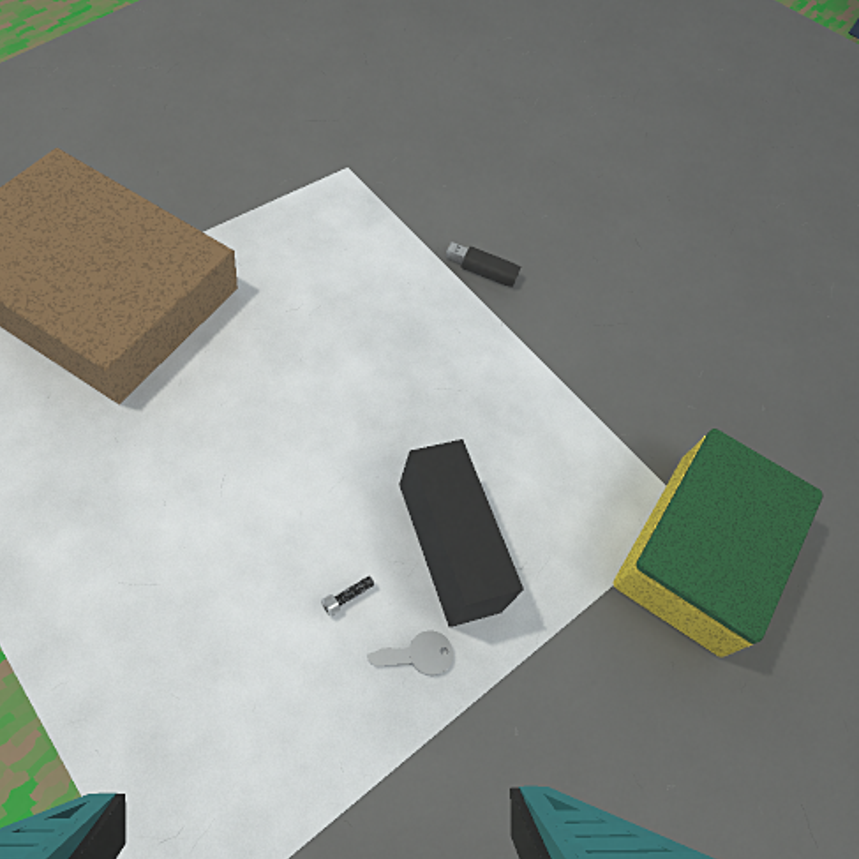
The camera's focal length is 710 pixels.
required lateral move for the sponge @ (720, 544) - Right
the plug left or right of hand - Right
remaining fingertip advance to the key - 20.5 centimetres
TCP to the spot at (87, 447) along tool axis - 24.2 centimetres
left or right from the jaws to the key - Right
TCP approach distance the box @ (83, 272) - 25.4 centimetres
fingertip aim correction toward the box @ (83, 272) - Left by 14.3 centimetres, up by 16.1 centimetres
